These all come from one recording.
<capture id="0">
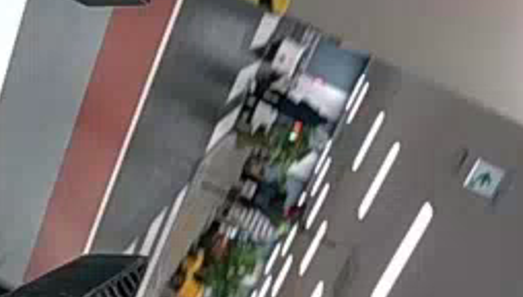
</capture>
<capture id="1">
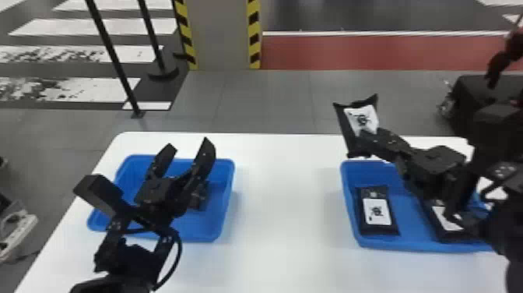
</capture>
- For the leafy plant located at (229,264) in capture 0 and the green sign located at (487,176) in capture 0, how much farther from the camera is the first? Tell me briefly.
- About 8.15 meters.
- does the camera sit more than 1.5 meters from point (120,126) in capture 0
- Yep
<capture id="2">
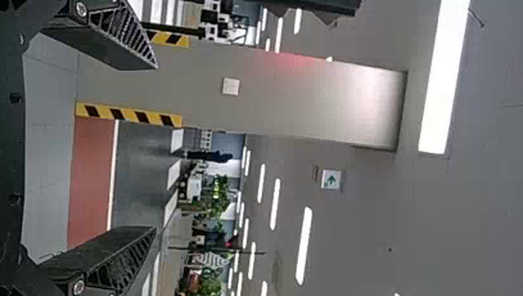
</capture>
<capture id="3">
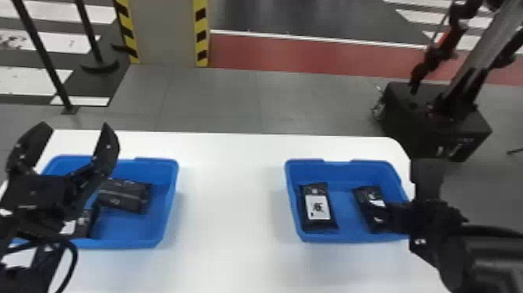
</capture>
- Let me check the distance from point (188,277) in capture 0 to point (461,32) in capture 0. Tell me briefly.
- ~9.60 meters
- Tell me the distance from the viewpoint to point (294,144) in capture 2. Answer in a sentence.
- It's about 5.90 meters away.
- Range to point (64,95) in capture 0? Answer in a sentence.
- I'd say 2.29 meters.
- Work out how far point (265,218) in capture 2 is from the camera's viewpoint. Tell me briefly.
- Roughly 7.74 meters.
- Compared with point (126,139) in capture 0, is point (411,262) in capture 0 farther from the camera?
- Yep
